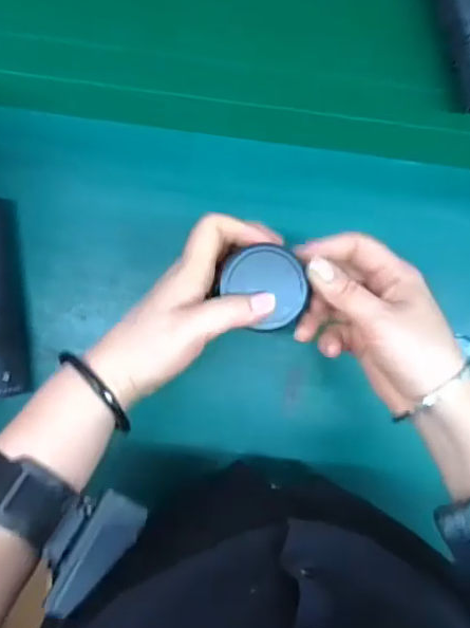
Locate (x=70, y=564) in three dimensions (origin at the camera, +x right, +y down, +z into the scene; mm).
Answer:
(-88, 133, 328)

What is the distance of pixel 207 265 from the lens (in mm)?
372

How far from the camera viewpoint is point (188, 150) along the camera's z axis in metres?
0.54

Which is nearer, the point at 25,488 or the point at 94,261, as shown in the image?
the point at 25,488

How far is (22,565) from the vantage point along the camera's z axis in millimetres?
319

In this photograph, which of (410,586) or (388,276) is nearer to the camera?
(410,586)

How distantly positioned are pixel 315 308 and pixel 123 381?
0.13 meters

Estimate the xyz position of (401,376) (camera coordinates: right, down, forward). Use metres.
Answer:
(0.097, 0.037, 0.358)

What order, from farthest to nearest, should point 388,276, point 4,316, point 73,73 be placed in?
point 73,73, point 4,316, point 388,276

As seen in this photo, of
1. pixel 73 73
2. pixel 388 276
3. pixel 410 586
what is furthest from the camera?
pixel 73 73

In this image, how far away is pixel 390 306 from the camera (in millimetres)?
359

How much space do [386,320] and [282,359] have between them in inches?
7.36

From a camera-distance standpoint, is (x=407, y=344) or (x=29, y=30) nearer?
(x=407, y=344)

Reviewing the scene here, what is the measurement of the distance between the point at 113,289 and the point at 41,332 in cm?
7.1

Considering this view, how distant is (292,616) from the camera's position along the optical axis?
0.23 m

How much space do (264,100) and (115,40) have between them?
18.1 cm

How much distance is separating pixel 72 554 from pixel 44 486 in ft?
0.13

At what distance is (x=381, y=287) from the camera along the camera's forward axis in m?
0.38

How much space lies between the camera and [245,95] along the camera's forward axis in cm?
70.7

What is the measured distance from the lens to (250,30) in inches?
27.18

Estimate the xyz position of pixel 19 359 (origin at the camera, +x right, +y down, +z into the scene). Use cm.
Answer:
(-17.8, 3.8, 50.4)

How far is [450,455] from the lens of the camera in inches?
14.14

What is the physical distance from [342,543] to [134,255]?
1.024 ft
